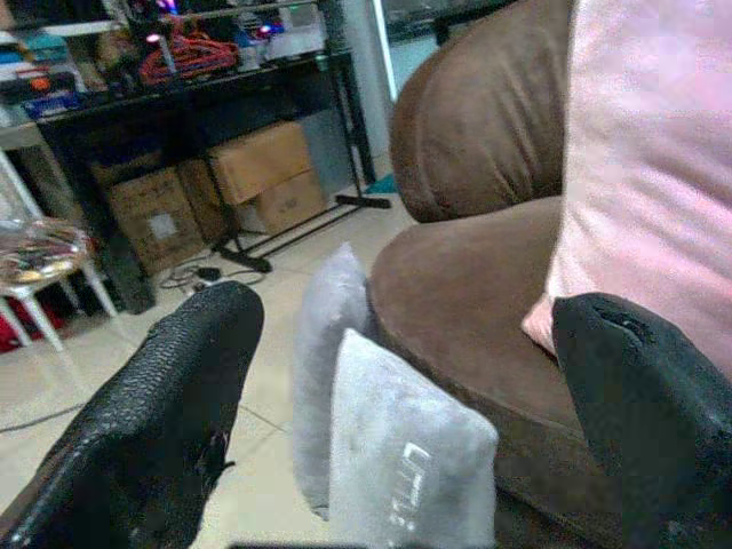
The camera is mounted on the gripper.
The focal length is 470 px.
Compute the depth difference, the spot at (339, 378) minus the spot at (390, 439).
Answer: 11.8cm.
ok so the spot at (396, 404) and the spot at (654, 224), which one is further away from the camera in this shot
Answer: The spot at (396, 404).
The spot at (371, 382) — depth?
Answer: 48.0cm.
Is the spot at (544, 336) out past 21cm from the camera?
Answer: Yes.
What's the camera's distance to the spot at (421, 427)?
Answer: 40.2cm.
